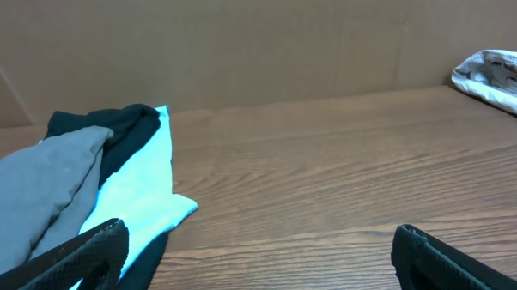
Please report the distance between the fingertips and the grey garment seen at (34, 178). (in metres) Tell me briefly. 0.38 m.
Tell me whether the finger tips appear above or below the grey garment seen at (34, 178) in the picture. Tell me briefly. In the picture, the finger tips are below the grey garment seen at (34, 178).
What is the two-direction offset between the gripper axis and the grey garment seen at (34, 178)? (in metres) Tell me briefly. Move the gripper 0.29 m left and 0.13 m down.
